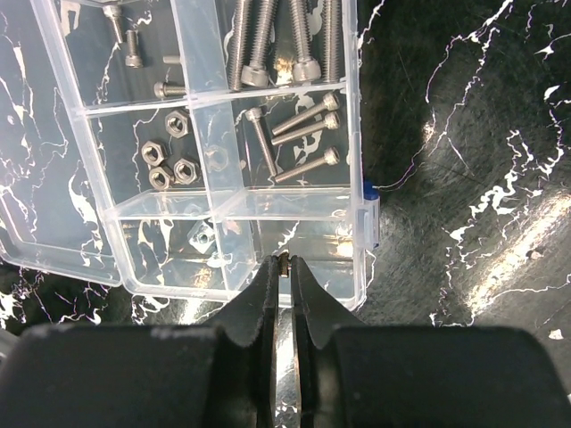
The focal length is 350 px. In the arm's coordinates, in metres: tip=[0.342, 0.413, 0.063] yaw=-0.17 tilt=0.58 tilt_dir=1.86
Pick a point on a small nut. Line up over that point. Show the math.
Small nut: pixel (153, 153)
Going straight down, the gripper lands at: (286, 260)
Gap right in the image: about -0.092 m
Gap up in the image: about 0.035 m
Image right, in the arm's axes = (cos(yaw), sin(yaw)) = (cos(-0.17), sin(-0.17)) = (0.986, -0.169)
Image up, in the arm's axes = (-sin(yaw), cos(yaw)) = (0.169, 0.986)
Move = gap right * image right + gap up * image up = -0.092 * (0.986, -0.169) + 0.035 * (0.169, 0.986) = (-0.085, 0.050) m
New position = tip + move = (0.342, 0.413) + (-0.085, 0.050) = (0.257, 0.463) m
Length of the move = sqrt((-0.085)^2 + 0.050^2) = 0.099 m
Lined up already (within 0.02 m)? 0.099 >= 0.02, so no
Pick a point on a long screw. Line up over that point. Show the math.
Long screw: pixel (330, 122)
Going straight down, the gripper lands at: (286, 260)
Gap right in the image: about 0.010 m
Gap up in the image: about 0.054 m
Image right, in the arm's axes = (cos(yaw), sin(yaw)) = (cos(-0.17), sin(-0.17)) = (0.986, -0.169)
Image up, in the arm's axes = (-sin(yaw), cos(yaw)) = (0.169, 0.986)
Move = gap right * image right + gap up * image up = 0.010 * (0.986, -0.169) + 0.054 * (0.169, 0.986) = (0.019, 0.052) m
New position = tip + move = (0.342, 0.413) + (0.019, 0.052) = (0.361, 0.465) m
Length of the move = sqrt(0.019^2 + 0.052^2) = 0.055 m
Lined up already (within 0.02 m)? 0.055 >= 0.02, so no
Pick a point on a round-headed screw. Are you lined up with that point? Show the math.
Round-headed screw: pixel (330, 102)
Going straight down, the gripper lands at: (286, 260)
Gap right in the image: about 0.010 m
Gap up in the image: about 0.064 m
Image right, in the arm's axes = (cos(yaw), sin(yaw)) = (cos(-0.17), sin(-0.17)) = (0.986, -0.169)
Image up, in the arm's axes = (-sin(yaw), cos(yaw)) = (0.169, 0.986)
Move = gap right * image right + gap up * image up = 0.010 * (0.986, -0.169) + 0.064 * (0.169, 0.986) = (0.021, 0.061) m
New position = tip + move = (0.342, 0.413) + (0.021, 0.061) = (0.363, 0.474) m
Length of the move = sqrt(0.021^2 + 0.061^2) = 0.065 m
Lined up (within 0.02 m)? 0.065 >= 0.02, so no
